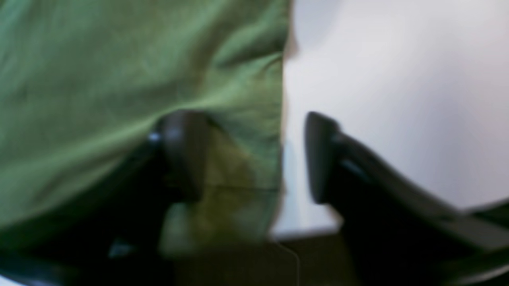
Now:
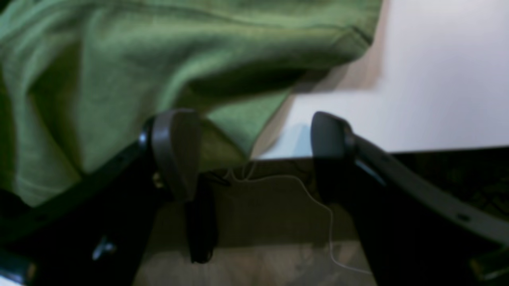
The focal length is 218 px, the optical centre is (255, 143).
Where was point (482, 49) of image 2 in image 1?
[386, 136]
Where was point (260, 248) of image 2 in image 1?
out of view
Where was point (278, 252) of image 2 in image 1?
out of view
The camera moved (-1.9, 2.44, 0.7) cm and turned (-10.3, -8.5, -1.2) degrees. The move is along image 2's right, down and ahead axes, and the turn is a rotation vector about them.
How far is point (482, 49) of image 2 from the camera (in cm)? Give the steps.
Same point in image 1: (386, 136)
Lens distortion: too large to triangulate
Depth ≈ 11.4 cm
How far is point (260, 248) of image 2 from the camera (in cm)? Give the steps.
Same point in image 1: out of view, so can't triangulate
Depth ≈ 80.9 cm
